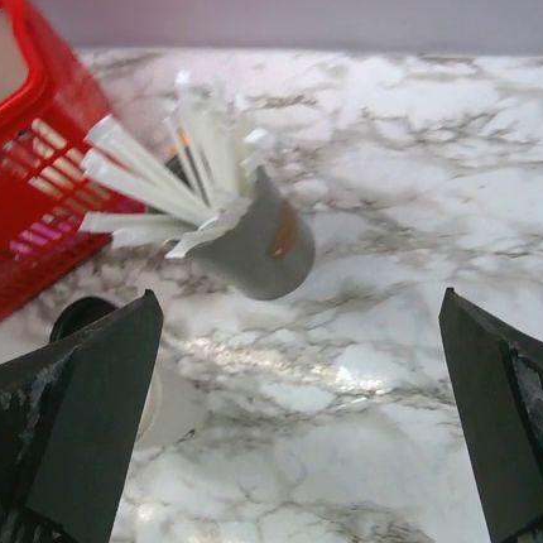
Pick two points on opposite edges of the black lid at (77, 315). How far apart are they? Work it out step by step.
Real span ≈ 7.2 cm
Endpoints: (52, 329), (106, 300)
Span in the image = √((106 − 52)² + (329 − 300)²) = 61 px
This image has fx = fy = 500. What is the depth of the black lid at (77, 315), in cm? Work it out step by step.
Depth = focal length × real span ÷ span in the image = 500 × 7.2 ÷ 61 = 59.0 cm
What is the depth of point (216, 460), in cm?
48.6
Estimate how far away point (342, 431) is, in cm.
46.2
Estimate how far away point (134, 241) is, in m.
0.354
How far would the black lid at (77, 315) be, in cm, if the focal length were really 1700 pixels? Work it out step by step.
Depth = focal length × real span ÷ span in the image = 1700 × 7.2 ÷ 61 = 200.7 cm
